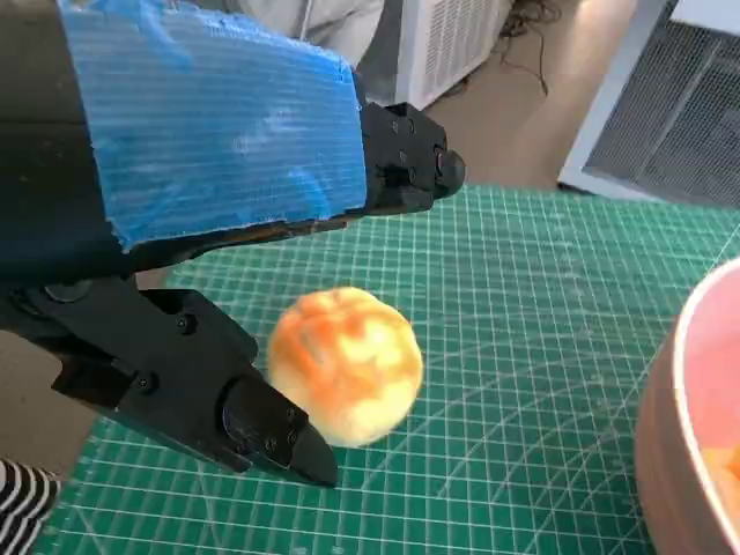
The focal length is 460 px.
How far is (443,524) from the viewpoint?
19.9 cm

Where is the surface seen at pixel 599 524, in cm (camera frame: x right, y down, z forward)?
(10.4, 11.0, 20.2)

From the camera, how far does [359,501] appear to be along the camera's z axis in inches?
8.00

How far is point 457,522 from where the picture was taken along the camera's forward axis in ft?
0.656

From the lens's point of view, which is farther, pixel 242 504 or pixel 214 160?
pixel 242 504

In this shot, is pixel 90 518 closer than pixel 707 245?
Yes

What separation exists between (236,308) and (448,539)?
16.4 centimetres

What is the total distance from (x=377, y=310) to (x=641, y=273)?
0.200m

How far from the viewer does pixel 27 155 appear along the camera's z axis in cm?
5.1

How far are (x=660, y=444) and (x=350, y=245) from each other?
205 millimetres

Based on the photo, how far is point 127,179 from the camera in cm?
5.7

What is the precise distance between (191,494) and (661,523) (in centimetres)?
18.5

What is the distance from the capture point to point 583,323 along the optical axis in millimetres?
273

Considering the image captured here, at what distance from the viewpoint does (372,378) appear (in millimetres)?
195

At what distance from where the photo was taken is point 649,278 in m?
0.299

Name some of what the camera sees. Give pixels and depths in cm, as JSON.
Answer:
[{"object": "bun", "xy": [345, 364], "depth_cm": 19.5}]

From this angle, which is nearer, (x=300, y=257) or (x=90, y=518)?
(x=90, y=518)

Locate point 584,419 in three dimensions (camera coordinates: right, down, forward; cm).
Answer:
(11.2, 7.2, 23.4)
